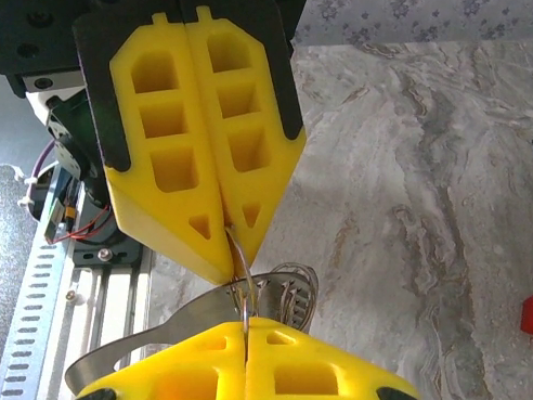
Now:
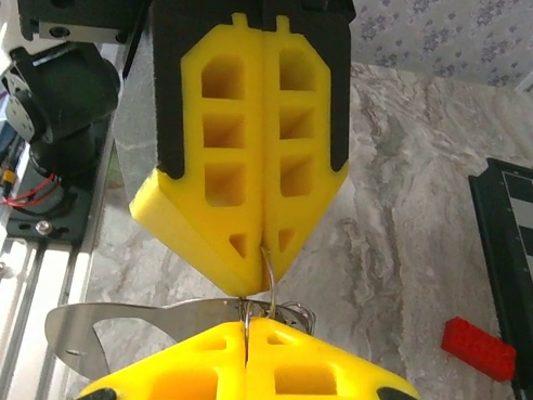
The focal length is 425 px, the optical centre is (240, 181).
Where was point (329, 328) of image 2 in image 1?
[392, 320]
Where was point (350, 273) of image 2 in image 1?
[408, 261]
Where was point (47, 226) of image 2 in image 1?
[107, 253]
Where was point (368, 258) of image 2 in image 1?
[427, 243]
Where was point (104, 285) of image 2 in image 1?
[165, 302]
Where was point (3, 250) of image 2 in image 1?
[73, 280]
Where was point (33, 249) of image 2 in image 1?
[98, 276]
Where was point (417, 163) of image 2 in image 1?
[471, 136]
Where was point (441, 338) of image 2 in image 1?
[519, 319]
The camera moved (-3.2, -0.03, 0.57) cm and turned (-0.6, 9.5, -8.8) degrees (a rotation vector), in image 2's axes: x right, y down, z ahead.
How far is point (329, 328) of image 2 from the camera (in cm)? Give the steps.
Match in image 1: (392, 320)
Lens distortion: small
With the camera's turn undone = (392, 320) rotated by (0.6, -9.5, 8.8) degrees = (295, 325)
Disparity in x = 295 - 329 = -34 px
Pixels from centre = 295 - 240 = 55 px
Depth = (focal length · move right - pixels from centre · move ahead) / disparity = (425 · (-3.2) - 55 · 0.57) / (-34) = (-1360 - 31.35) / (-34) = -1391.35 / (-34) = 40.9 cm
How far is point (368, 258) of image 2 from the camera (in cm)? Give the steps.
Match in image 1: (427, 243)
Lens distortion: small
With the camera's turn undone = (427, 243) rotated by (0.6, -9.5, 8.8) degrees = (338, 256)
Disparity in x = 338 - 368 = -30 px
Pixels from centre = 338 - 240 = 98 px
Depth = (focal length · move right - pixels from centre · move ahead) / disparity = (425 · (-3.2) - 98 · 0.57) / (-30) = (-1360 - 55.86) / (-30) = -1415.86 / (-30) = 47.2 cm
